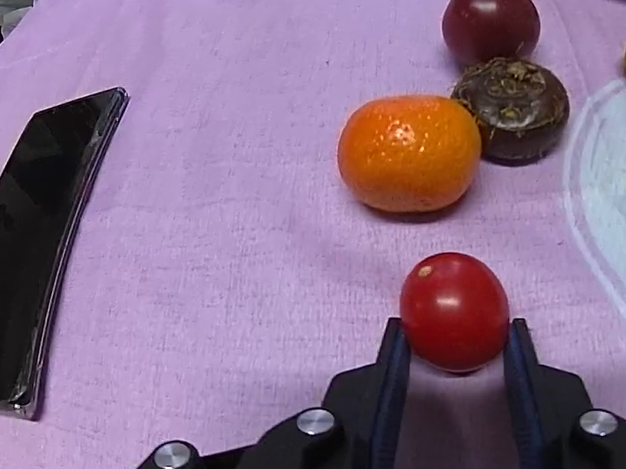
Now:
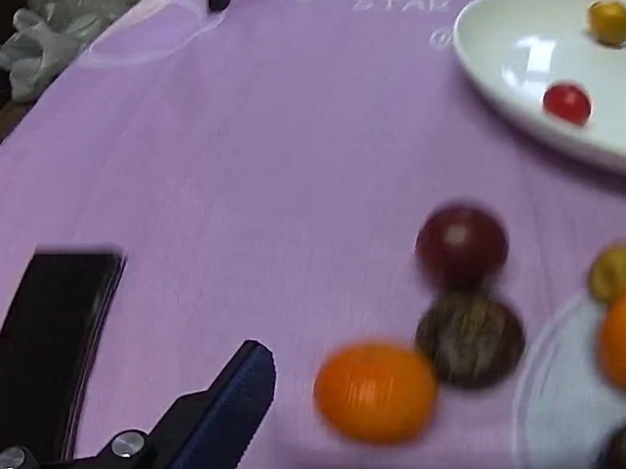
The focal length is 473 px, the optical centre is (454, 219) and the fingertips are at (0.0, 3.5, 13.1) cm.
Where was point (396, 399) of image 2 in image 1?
[436, 141]
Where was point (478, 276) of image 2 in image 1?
[511, 48]
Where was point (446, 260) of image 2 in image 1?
[476, 27]
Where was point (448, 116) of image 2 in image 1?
out of view
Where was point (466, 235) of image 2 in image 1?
[496, 3]
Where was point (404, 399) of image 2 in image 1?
[446, 143]
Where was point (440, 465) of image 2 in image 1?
[488, 238]
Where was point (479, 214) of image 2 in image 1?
out of view
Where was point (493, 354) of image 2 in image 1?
[538, 108]
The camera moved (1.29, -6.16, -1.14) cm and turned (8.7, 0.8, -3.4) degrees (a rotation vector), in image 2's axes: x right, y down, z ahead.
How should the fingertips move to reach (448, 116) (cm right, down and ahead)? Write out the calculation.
Match in image 1: out of view, so can't triangulate
Depth by eye: about 29.0 cm
Right of the camera = (x - centre x) * depth / focal length = (448 - 454) * 29.0 / 473 = -0.4 cm
Down from the camera = (y - centre y) * depth / focal length = (116 - 219) * 29.0 / 473 = -6.3 cm
Offset = (right, down, depth) - fingertips = (-0.4, -6.3, 29.0) - (0.0, 3.5, 13.1) = (-0.4, -9.8, 15.9) cm
Would the fingertips close on that exact spot? no
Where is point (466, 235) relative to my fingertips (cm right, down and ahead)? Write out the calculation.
Match in image 1: (496, 3)
Lens distortion: too large to triangulate
Depth by eye: about 18.7 cm
Right of the camera = (x - centre x) * depth / focal length = (466 - 454) * 18.7 / 473 = 0.5 cm
Down from the camera = (y - centre y) * depth / focal length = (235 - 219) * 18.7 / 473 = 0.6 cm
Offset = (right, down, depth) - fingertips = (0.5, 0.6, 18.7) - (0.0, 3.5, 13.1) = (0.5, -2.9, 5.6) cm
Would the fingertips close on that exact spot? no
